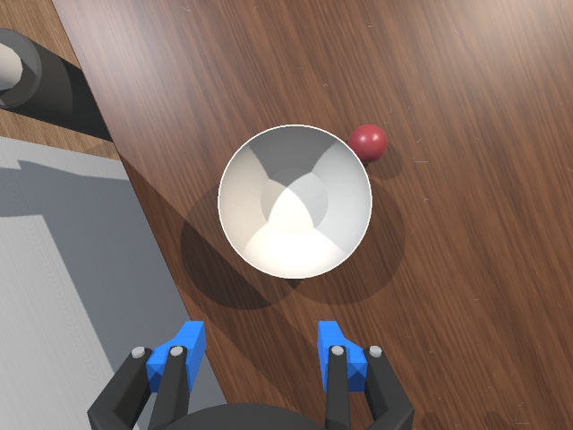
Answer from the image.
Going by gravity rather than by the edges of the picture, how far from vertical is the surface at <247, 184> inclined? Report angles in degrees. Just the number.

41

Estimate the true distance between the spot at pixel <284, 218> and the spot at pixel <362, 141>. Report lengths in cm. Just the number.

12

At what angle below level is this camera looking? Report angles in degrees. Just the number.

86

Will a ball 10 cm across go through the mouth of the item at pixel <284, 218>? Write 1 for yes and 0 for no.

1

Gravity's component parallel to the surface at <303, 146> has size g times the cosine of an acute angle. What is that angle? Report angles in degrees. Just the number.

36

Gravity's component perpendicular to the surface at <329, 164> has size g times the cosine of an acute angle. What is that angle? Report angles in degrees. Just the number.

50

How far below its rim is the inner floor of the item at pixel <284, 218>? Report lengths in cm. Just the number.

6

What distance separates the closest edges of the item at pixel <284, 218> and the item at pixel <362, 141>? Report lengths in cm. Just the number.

2

